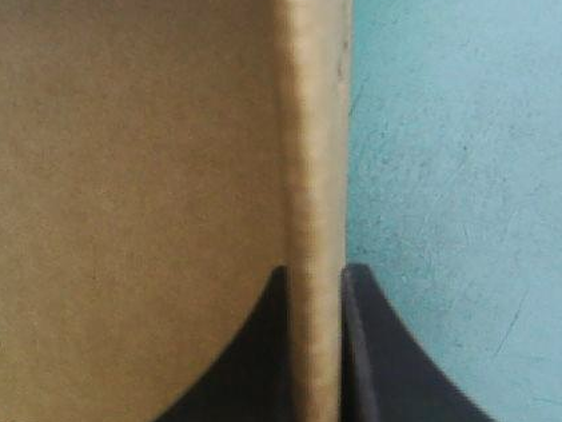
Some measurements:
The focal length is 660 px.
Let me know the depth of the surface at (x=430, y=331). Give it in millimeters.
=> 397 millimeters, roughly.
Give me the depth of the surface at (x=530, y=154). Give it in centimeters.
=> Close to 41.3 centimeters.
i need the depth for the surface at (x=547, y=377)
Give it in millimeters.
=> I'd estimate 381 millimeters.
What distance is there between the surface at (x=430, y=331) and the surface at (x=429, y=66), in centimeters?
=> Around 17.5 centimeters.
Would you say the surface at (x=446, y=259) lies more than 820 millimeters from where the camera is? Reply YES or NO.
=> NO
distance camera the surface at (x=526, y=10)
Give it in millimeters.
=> It's 437 millimeters away.
